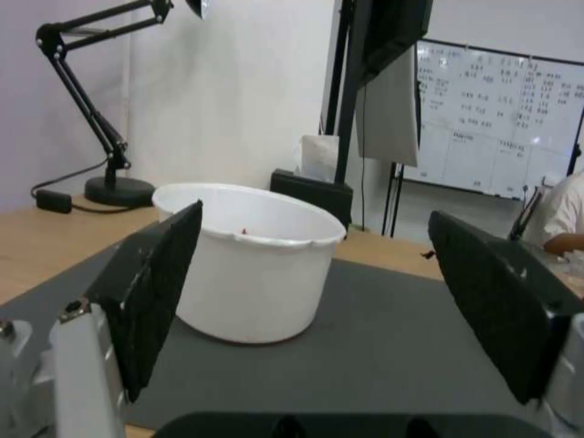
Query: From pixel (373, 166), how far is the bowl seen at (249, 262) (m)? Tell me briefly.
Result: The real-world distance between pixel (373, 166) and the bowl seen at (249, 262) is approximately 2.819m.
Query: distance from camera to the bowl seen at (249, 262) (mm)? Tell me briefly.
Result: From the viewpoint of this photo, the bowl seen at (249, 262) is 275mm away.
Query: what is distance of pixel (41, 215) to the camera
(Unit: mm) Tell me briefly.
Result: From the viewpoint of this photo, pixel (41, 215) is 510mm away.
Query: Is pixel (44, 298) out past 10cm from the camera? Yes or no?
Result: yes
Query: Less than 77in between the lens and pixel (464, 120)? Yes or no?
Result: no
